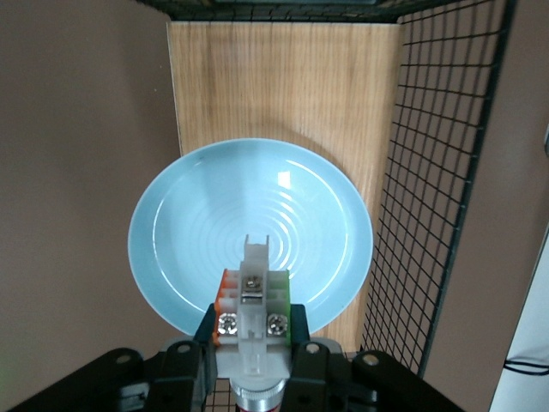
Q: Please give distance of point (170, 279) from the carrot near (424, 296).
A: No carrot in view, so I can't say.
